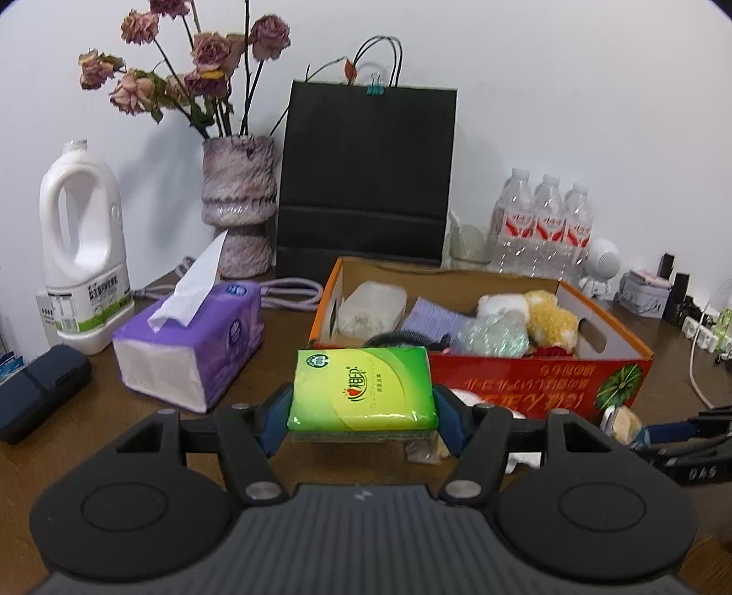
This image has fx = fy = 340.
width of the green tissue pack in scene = 5.9 cm.
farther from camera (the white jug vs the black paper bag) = The black paper bag.
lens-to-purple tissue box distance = 23.2 cm.
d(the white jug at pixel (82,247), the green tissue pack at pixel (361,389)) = 37.2 cm.
